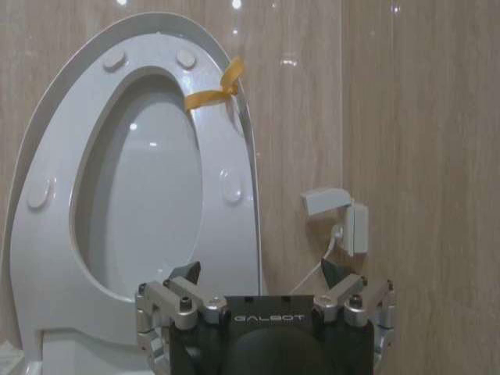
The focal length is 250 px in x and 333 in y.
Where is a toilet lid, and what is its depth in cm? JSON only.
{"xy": [139, 189], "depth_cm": 45.7}
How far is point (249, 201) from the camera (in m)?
0.388
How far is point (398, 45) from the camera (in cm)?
50.5
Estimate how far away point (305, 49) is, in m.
0.739
